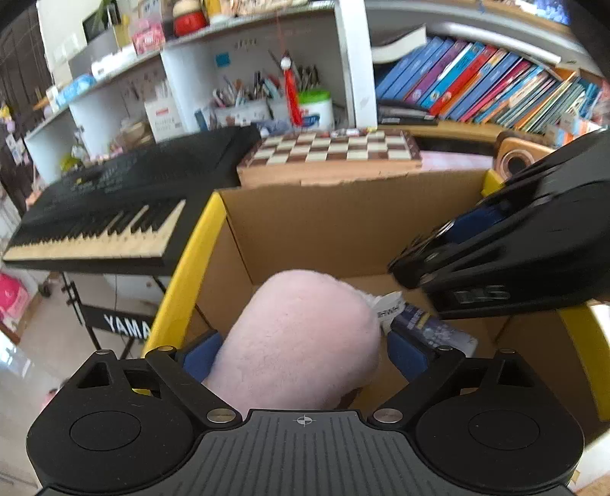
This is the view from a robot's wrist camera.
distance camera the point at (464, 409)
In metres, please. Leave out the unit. 0.056
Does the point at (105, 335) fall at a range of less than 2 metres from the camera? yep
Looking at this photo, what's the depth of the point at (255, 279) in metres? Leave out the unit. 0.293
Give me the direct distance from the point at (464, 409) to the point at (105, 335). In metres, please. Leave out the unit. 1.590
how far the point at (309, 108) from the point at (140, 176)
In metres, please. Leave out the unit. 0.376
